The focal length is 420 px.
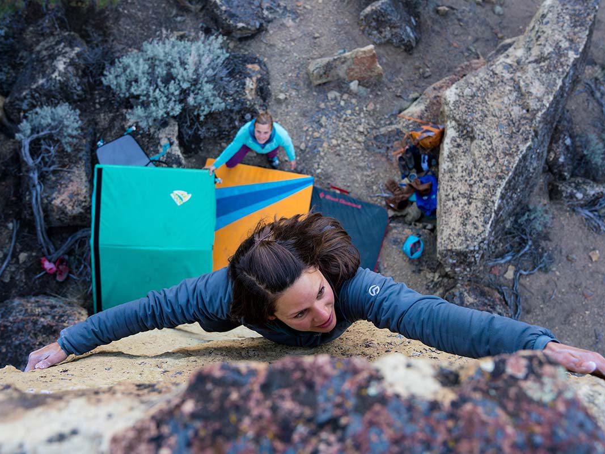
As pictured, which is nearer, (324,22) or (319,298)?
(319,298)

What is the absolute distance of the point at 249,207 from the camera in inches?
188

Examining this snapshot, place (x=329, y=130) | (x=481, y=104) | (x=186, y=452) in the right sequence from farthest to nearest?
1. (x=329, y=130)
2. (x=481, y=104)
3. (x=186, y=452)

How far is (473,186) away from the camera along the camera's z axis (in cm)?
397

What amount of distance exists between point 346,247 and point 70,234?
3764 millimetres

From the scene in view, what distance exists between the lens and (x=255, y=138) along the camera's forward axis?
4504mm

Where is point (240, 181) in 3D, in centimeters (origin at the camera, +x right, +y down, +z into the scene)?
(-72, -53, 490)

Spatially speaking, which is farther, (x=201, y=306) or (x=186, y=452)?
(x=201, y=306)

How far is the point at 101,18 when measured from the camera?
512cm

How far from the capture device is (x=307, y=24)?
572cm

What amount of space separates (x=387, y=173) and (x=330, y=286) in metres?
3.44

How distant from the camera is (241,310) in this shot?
1974 mm

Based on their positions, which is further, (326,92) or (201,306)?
(326,92)

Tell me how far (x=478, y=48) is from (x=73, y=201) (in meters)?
5.58

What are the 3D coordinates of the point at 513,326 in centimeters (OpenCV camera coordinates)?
(79, 37, 154)

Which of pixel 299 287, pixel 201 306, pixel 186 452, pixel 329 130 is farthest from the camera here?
pixel 329 130

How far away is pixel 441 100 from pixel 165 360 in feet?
12.1

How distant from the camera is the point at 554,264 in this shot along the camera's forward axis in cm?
460

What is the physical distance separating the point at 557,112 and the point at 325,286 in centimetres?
391

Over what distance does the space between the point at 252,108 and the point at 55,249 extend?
8.87 ft

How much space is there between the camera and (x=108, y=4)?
507cm

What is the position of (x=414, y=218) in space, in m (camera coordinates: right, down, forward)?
(1.31, -0.10, 4.84)

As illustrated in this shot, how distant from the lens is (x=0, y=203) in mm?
4477
